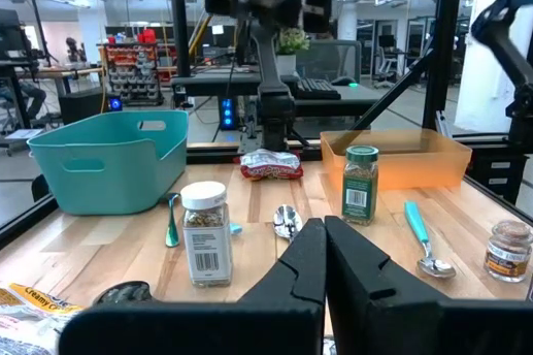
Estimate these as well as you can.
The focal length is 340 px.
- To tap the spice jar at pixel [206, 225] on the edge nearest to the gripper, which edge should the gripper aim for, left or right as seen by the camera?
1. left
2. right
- 2. right
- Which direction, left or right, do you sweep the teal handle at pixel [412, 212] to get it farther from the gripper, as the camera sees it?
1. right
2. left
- 1. right
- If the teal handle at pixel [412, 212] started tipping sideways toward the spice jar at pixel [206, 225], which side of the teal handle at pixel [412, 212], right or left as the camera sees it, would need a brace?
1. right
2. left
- 2. left
